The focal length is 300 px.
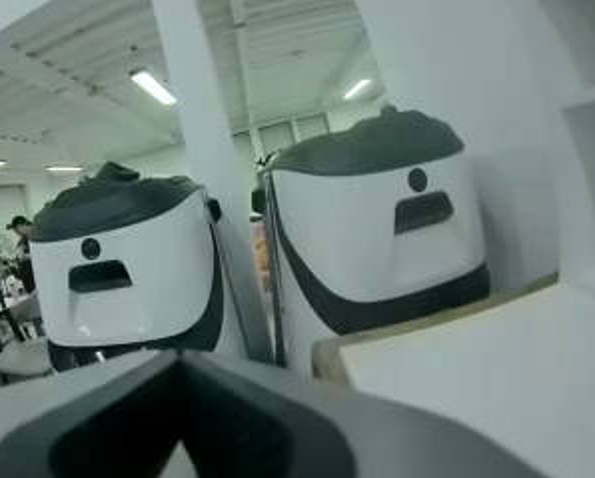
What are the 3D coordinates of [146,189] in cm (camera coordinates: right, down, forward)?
(-35.6, -11.9, 65.3)

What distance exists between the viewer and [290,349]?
0.958 metres

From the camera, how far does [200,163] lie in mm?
1301

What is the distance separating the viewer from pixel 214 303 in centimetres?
76.3

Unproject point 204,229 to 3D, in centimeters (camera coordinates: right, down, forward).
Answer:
(-25.0, -2.5, 80.1)

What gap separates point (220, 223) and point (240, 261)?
197mm

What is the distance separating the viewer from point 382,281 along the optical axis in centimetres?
71.6

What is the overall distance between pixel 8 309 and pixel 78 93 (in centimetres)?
248.2

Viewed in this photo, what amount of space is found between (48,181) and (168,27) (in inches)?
196.40

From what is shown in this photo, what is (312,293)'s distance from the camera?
78.1cm

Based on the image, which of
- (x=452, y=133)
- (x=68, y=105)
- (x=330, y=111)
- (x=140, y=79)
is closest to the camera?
(x=452, y=133)

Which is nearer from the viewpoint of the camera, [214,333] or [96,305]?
[96,305]

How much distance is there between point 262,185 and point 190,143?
545 millimetres

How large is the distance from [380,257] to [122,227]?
58.8 cm

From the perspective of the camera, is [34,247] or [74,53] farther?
[74,53]

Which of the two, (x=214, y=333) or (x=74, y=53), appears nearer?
(x=214, y=333)

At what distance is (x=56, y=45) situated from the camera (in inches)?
64.11

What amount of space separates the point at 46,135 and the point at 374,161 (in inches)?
183.48

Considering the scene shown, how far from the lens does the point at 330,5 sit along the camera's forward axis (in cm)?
262.7

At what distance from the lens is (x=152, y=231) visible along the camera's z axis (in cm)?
63.5

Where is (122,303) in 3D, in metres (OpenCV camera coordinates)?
(-0.404, 0.164, 0.633)

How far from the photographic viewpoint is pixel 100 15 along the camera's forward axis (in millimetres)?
1563

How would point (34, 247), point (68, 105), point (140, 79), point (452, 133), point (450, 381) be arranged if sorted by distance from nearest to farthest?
point (450, 381) → point (34, 247) → point (452, 133) → point (140, 79) → point (68, 105)
